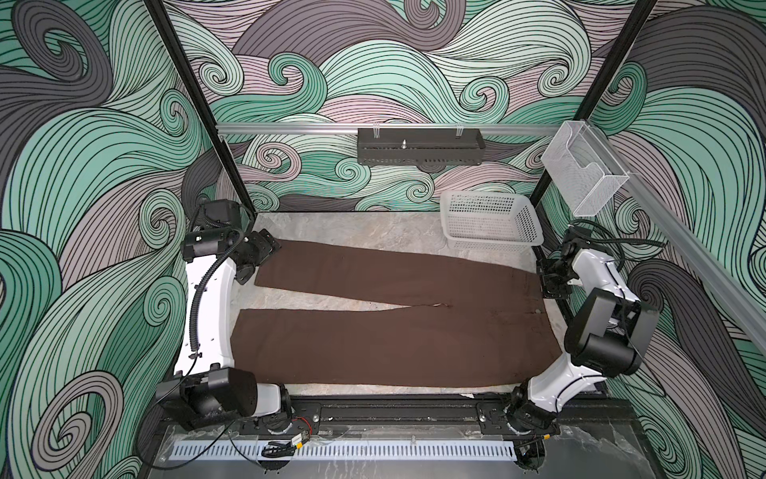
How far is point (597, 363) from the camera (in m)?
0.485
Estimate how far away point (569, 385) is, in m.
0.551
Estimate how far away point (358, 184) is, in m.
1.194
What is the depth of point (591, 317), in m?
0.482
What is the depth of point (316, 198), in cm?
124.1
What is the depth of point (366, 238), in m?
1.163
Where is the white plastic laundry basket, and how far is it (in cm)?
(471, 222), 121.6 cm
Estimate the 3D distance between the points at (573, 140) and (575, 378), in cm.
78.4
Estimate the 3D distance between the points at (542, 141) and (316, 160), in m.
0.829
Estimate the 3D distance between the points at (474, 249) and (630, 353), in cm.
65.0
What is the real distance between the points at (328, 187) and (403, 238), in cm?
37.7
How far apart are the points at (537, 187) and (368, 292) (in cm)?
81.3
